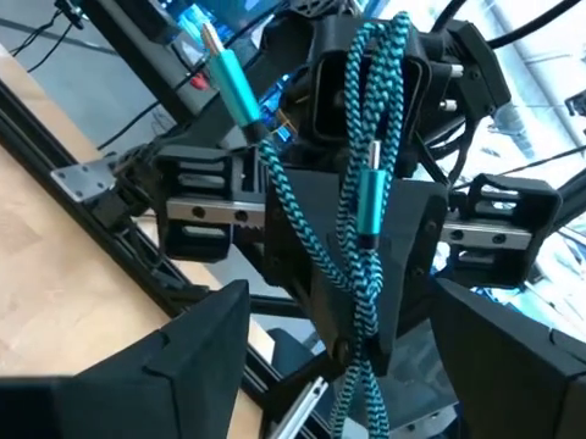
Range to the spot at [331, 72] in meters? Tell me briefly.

About 0.167 metres.

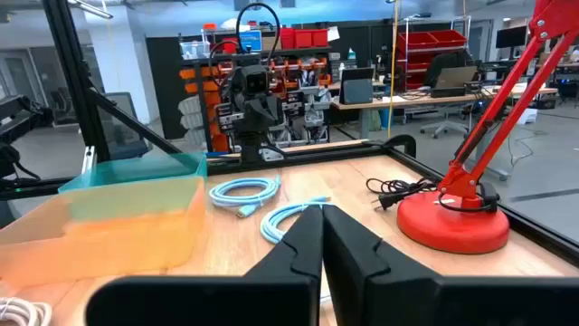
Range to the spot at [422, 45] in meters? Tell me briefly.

About 3.760 metres.

